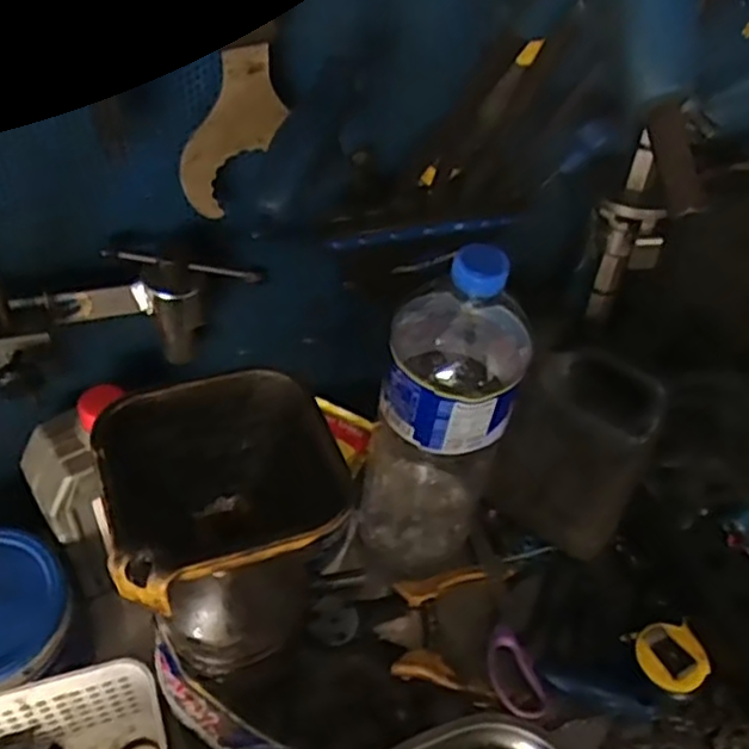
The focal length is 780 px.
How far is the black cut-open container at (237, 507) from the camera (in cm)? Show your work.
Opposite edges: (108, 570), (342, 455)
Actual span ≈ 11.2 cm
Apparent span = √((342 − 108)² + (570 − 455)²) = 261 px
Depth = focal length × actual span ÷ apparent span = 780 × 11.2 ÷ 261 = 33.5 cm
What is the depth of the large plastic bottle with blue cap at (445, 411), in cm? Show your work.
Opposite edges: (479, 243), (420, 576)
Actual span ≈ 23.4 cm
Apparent span = √((479 − 420)² + (576 − 243)²) = 338 px
Depth = focal length × actual span ÷ apparent span = 780 × 23.4 ÷ 338 = 54.0 cm
